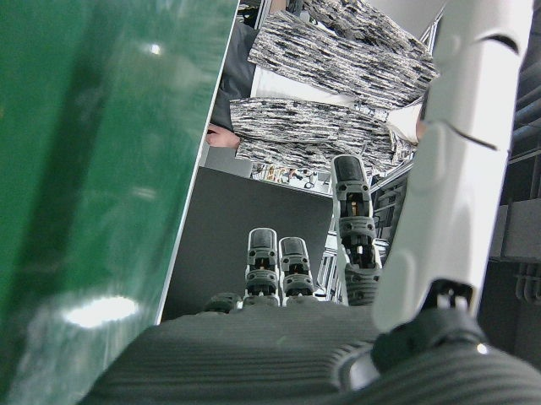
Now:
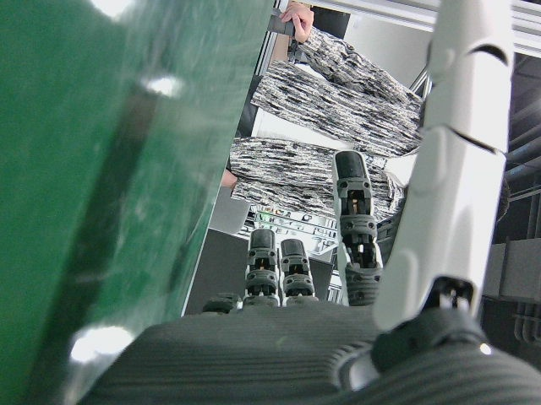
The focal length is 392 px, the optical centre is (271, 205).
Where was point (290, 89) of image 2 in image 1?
[287, 43]
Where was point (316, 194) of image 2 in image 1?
[319, 150]
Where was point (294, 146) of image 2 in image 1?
[294, 104]
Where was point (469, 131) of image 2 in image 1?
moved
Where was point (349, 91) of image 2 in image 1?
[348, 42]
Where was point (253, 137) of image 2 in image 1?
[252, 97]
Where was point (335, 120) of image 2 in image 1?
[334, 73]
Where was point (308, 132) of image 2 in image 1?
[307, 89]
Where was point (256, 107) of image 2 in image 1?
[254, 65]
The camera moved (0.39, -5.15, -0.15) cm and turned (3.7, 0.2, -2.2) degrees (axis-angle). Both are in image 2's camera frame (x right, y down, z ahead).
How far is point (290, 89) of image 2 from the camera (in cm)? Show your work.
In image 1: (287, 43)
Lens distortion: small
Without the rotation = (287, 43) rotated by (-3.7, -0.2, 2.2) degrees = (291, 73)
Disparity in y = 73 - 89 = -16 px
Pixels from centre = 73 - 205 = -132 px
Depth = (focal length * move down - pixels from centre * move ahead) / disparity = (392 * (-5.15) - (-132) * (-0.15)) / (-16) = (-2018.8 - 19.8) / (-16) = -2038.6 / (-16) = 127.4 cm
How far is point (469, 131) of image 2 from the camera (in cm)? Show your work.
In image 1: it moved, so can't triangulate
Estimated depth: about 7.8 cm
